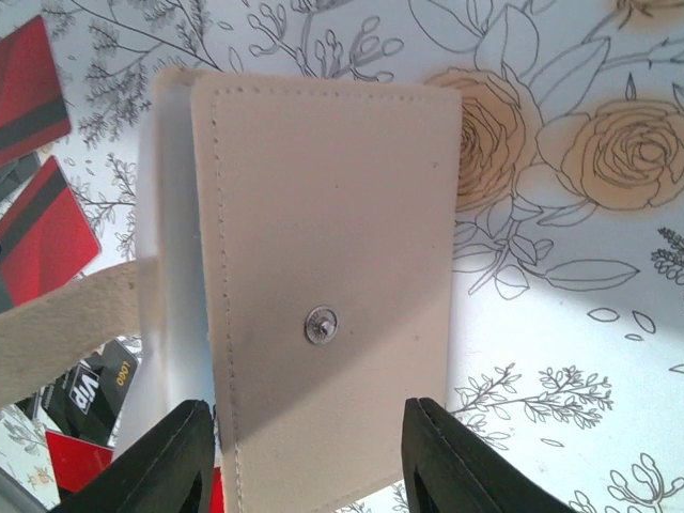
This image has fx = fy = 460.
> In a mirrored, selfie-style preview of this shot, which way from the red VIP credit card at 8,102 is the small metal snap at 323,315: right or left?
left
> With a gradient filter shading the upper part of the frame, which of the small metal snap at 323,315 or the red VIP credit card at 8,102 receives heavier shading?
the red VIP credit card
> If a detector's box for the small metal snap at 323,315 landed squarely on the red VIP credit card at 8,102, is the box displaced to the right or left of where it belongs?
left
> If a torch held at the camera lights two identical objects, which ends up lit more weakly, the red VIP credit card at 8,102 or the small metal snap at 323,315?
the red VIP credit card
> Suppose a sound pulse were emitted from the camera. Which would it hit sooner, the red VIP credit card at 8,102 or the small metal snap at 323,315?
the small metal snap
